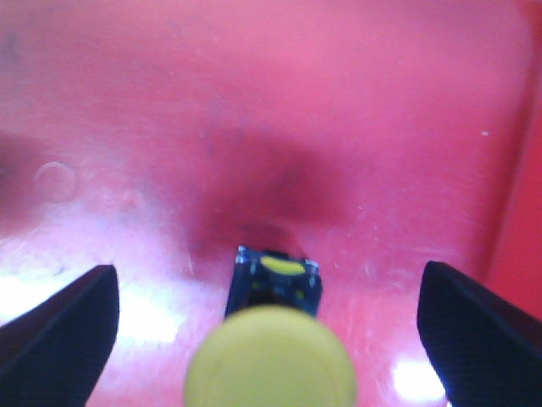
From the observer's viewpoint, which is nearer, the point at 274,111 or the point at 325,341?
the point at 325,341

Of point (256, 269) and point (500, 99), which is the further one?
point (500, 99)

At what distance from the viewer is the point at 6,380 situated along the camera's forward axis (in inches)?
2.89

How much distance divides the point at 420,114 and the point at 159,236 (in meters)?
0.113

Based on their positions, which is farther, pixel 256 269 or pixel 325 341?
pixel 256 269

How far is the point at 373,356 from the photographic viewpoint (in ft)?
0.561

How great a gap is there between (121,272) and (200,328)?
0.038 m

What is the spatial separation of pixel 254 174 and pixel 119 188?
0.052 m

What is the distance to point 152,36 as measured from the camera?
0.161 meters

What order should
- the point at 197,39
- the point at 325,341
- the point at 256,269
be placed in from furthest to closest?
the point at 197,39
the point at 256,269
the point at 325,341

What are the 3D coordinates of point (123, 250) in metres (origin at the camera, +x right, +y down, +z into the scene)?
(-0.057, 0.024, 0.165)

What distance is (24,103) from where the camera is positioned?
16.0 centimetres

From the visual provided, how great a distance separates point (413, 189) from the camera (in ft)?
0.550

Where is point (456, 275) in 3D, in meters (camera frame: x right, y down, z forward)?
(0.048, 0.022, 0.109)

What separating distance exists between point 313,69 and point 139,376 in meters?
0.139

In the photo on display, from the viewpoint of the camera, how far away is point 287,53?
0.163 m

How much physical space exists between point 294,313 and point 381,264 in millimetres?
85

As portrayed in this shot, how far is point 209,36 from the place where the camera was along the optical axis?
0.161 metres

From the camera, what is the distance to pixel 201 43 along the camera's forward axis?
0.529ft

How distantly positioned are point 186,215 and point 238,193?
22 millimetres

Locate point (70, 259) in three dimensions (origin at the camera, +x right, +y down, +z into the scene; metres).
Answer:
(-0.078, 0.027, 0.164)

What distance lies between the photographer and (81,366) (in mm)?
98

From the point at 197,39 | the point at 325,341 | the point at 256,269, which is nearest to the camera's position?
the point at 325,341
